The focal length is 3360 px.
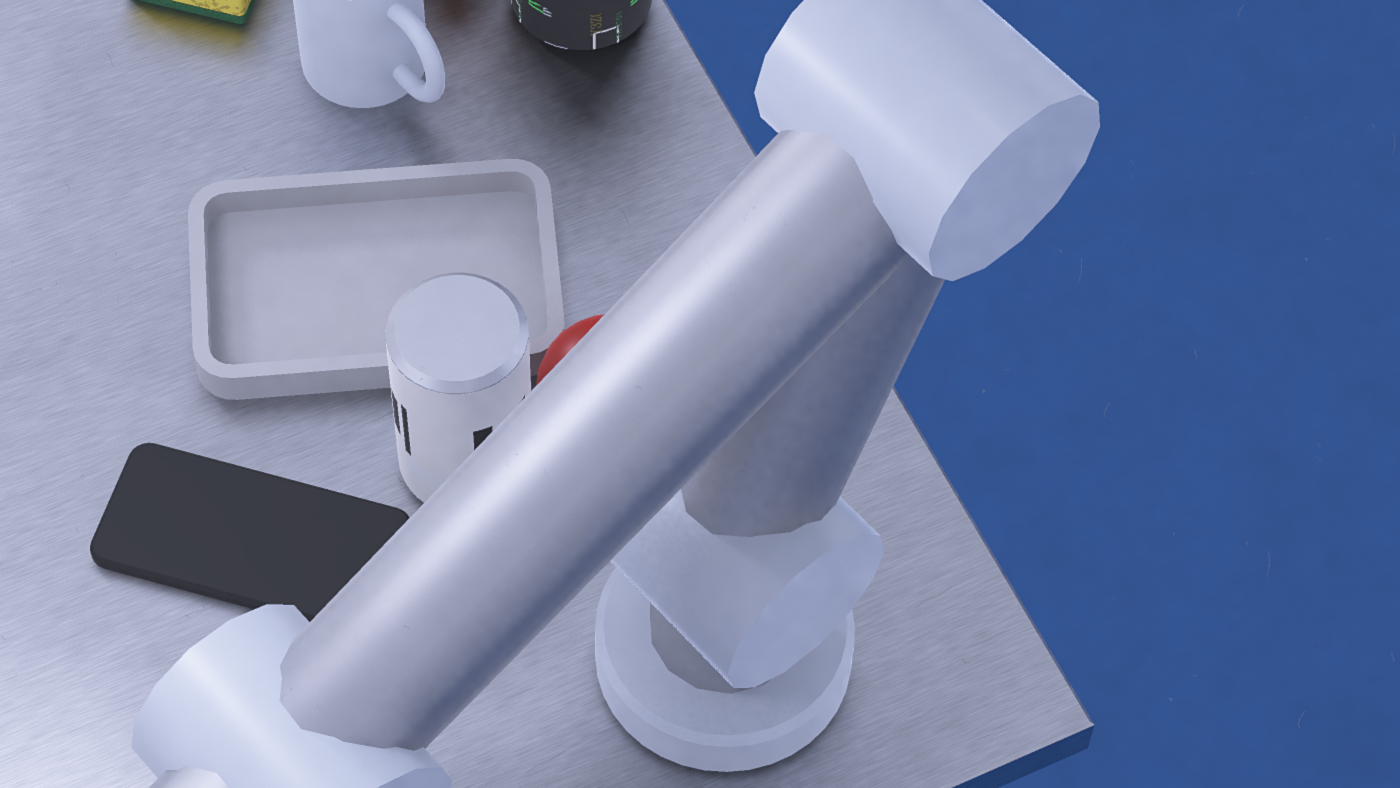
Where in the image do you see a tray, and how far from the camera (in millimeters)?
(347, 262), 1706 millimeters

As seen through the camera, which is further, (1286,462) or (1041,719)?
(1286,462)

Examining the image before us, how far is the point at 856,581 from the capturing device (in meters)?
1.49

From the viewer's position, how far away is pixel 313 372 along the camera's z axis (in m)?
1.65

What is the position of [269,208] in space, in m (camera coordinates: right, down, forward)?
(-0.221, -0.095, 1.721)

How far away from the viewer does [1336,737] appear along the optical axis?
8.576 feet

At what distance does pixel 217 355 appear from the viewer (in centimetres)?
167.5

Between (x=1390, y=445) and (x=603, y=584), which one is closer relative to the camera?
(x=603, y=584)

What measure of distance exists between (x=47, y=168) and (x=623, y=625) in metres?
0.41

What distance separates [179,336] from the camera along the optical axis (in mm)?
1684

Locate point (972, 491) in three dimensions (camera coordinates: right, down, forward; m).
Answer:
(0.221, 0.079, 2.720)

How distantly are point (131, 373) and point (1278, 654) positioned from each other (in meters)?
1.25

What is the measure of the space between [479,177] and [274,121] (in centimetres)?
12.0

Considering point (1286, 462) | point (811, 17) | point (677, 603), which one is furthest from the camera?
point (1286, 462)

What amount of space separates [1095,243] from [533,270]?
4.001 feet

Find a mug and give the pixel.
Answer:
(368, 51)

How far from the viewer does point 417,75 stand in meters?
1.76

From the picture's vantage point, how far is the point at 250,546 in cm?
161.4

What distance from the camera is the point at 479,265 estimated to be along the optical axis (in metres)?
1.71
